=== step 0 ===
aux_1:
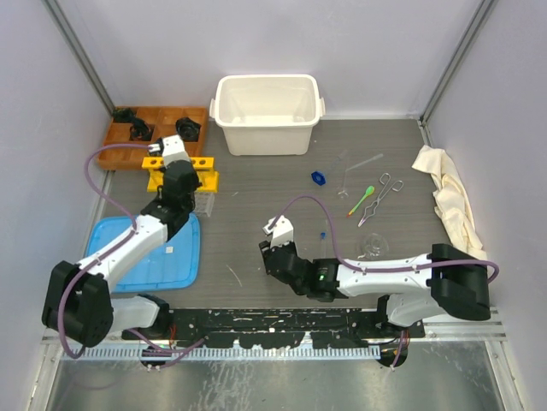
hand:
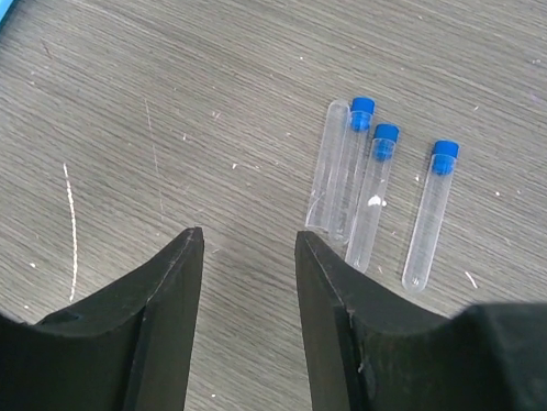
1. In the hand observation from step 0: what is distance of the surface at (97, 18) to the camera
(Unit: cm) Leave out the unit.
26.6
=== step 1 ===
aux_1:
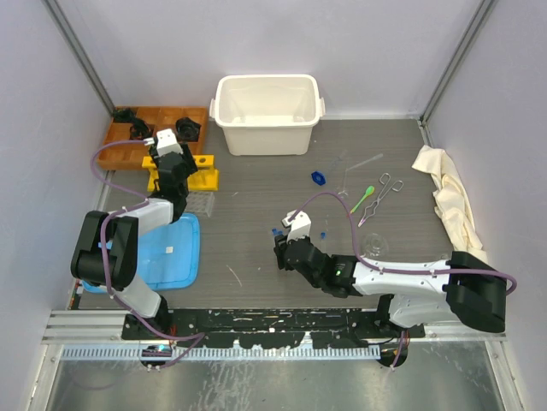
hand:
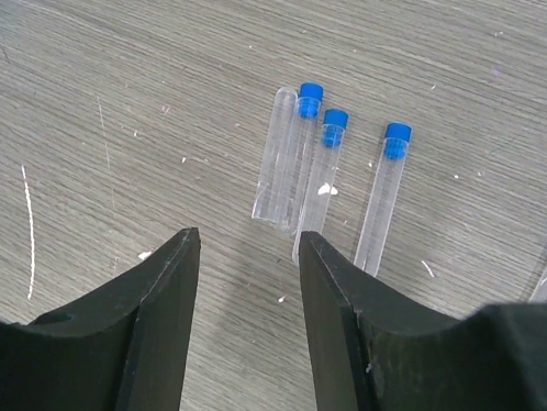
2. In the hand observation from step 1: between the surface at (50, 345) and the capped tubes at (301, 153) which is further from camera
capped tubes at (301, 153)
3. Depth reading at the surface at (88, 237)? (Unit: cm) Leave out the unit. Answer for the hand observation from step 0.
24.2
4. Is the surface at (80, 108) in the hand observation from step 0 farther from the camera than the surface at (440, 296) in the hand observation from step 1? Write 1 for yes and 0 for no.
1
